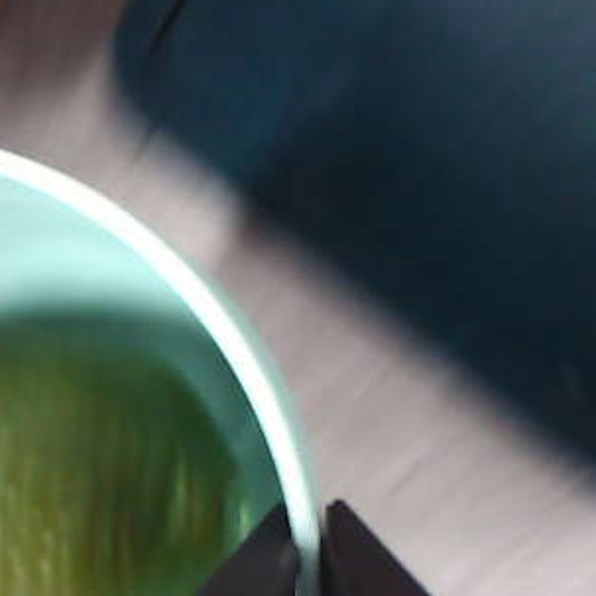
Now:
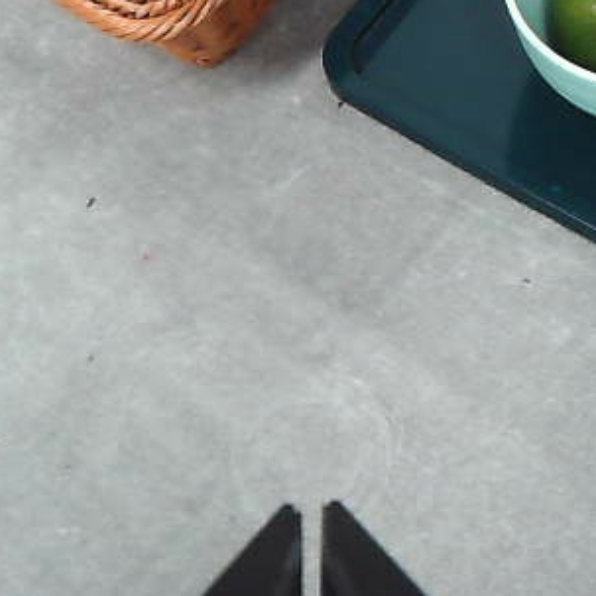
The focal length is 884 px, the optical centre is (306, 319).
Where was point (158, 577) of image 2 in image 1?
out of view
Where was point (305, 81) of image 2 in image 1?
[90, 94]
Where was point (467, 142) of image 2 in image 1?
[333, 228]
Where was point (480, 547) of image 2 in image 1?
out of view
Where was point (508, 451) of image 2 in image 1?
out of view
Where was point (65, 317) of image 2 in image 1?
out of view
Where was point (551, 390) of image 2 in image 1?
out of view
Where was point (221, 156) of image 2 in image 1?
out of view
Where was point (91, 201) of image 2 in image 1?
out of view
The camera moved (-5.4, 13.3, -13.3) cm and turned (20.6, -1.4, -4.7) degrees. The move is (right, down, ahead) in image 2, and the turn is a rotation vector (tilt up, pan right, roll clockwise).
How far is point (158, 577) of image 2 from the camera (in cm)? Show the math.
Match in image 1: out of view, so can't triangulate
Depth by eye: about 32.7 cm
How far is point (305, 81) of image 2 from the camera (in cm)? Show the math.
Match in image 1: (90, 94)
Lens distortion: small
With the camera's turn undone = (90, 94) rotated by (-20.6, 1.4, 4.7) degrees = (124, 401)
Shift in y = 401 - 81 = 320 px
Pixels from centre = 401 - 319 = 82 px
Depth = (focal length * move down - pixels from centre * move ahead) / shift = (884 * 13.3 - 82 * (-13.3)) / 320 = (11757.2 - (-1090.6)) / 320 = 12847.8 / 320 = 40.1 cm
